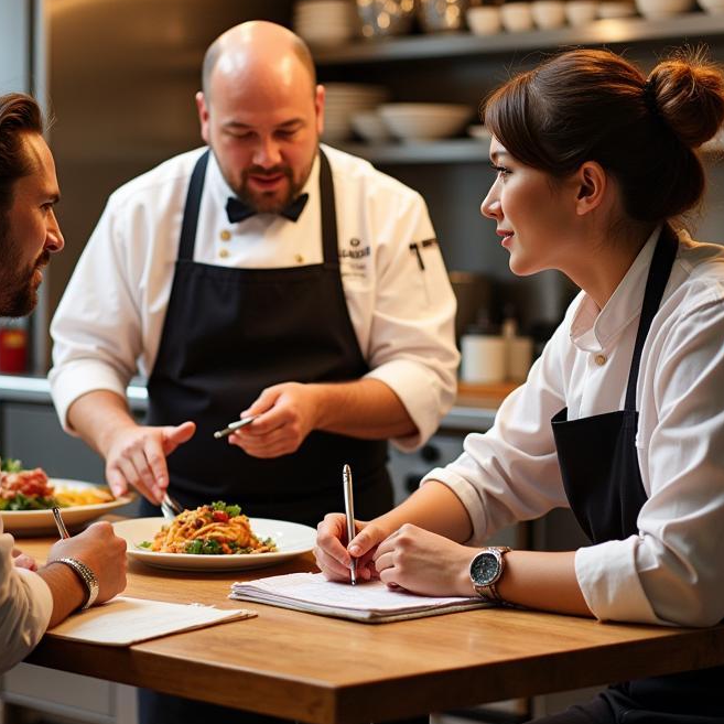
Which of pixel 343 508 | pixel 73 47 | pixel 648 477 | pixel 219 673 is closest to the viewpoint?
pixel 219 673

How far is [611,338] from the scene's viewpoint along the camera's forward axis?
2.27m

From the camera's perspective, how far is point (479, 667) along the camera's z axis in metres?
1.81

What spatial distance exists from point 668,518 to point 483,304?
9.78ft

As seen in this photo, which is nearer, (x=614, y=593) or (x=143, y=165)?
(x=614, y=593)

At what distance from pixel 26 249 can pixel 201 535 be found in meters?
0.54

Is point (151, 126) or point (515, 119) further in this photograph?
point (151, 126)

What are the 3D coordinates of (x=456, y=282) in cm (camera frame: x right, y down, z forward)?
(29, -24, 489)

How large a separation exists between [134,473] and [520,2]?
2685 millimetres

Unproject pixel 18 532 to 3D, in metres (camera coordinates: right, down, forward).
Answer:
(-0.57, 0.28, 2.67)

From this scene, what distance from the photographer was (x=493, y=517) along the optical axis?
8.34 feet

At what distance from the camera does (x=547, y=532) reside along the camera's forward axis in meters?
3.97

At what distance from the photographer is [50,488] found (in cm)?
280

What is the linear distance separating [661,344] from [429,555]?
41 centimetres

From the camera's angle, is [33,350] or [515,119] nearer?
[515,119]

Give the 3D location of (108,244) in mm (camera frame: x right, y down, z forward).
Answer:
(-534, -248, 3375)

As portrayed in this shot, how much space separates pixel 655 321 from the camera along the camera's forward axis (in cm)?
215

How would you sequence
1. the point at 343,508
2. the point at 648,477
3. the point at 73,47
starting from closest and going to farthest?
the point at 648,477 → the point at 343,508 → the point at 73,47

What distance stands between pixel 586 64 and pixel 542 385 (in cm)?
53

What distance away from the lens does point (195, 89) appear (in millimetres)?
5163

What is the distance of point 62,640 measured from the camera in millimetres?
1978

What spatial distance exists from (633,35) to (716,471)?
2.57 m

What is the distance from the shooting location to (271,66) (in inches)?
125
